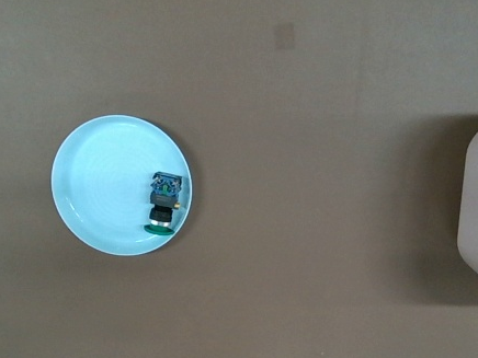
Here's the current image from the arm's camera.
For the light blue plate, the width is one hundred eighty-four millimetres.
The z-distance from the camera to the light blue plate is five hundred fifty-eight millimetres.
